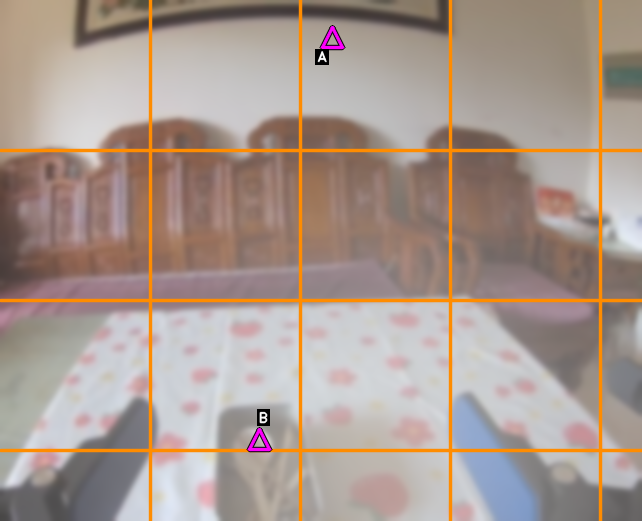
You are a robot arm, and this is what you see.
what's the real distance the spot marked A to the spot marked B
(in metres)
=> 1.61 metres
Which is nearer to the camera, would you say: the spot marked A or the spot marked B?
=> the spot marked B
